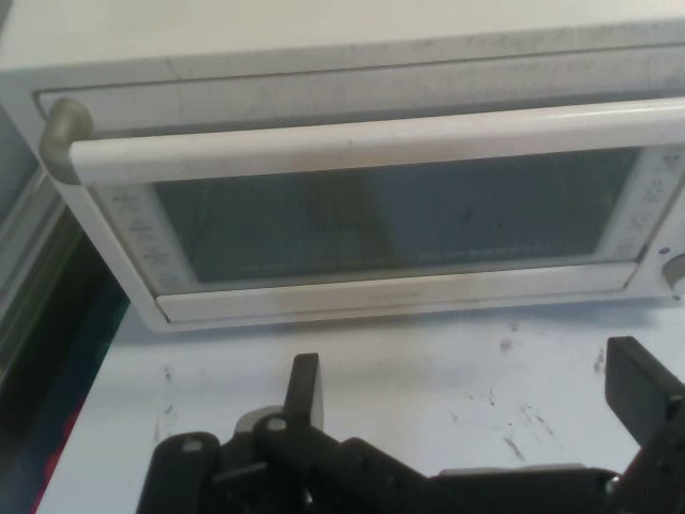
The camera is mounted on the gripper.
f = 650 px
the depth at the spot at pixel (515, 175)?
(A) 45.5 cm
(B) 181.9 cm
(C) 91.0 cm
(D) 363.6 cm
A

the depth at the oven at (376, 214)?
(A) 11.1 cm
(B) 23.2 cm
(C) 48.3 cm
C

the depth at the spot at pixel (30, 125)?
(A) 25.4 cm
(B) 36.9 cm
B

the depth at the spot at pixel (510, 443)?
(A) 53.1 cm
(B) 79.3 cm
A

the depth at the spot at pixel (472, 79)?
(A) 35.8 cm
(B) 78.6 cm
A

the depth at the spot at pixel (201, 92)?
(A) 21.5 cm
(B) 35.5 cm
B

